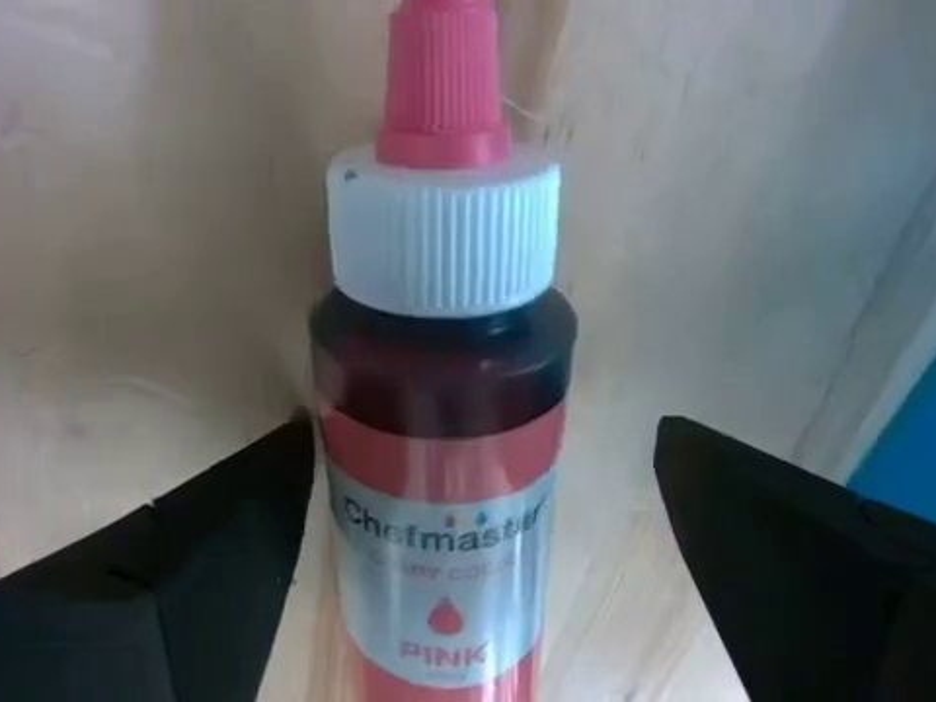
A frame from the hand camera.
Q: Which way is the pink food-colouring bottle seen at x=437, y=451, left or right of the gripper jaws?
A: Left
